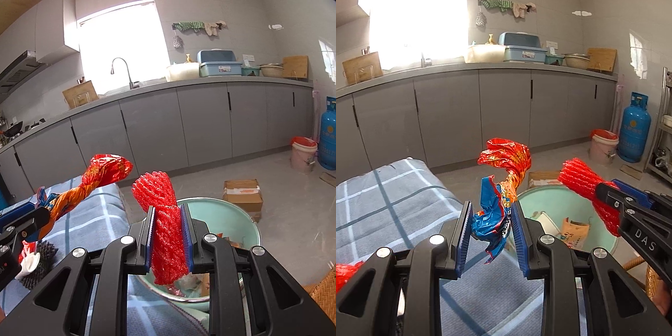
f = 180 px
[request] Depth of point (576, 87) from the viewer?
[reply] Around 1.413 m.
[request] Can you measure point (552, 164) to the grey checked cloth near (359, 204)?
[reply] Around 1.338 m.
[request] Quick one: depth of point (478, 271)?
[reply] Around 0.213 m.
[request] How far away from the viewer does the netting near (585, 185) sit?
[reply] Around 0.182 m.
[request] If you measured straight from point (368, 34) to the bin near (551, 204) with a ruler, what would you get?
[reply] Around 1.869 m.
